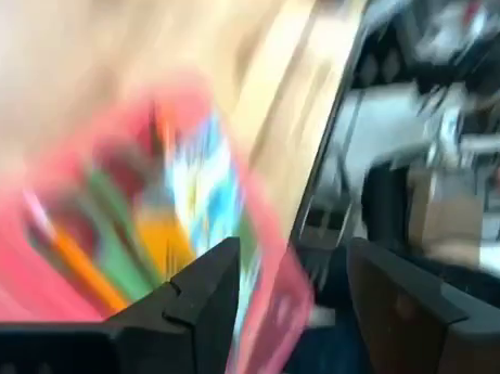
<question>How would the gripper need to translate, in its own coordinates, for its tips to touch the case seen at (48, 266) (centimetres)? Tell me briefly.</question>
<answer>Looks like 12.1 centimeters left, 3.9 centimeters down and 5.6 centimeters forward.</answer>
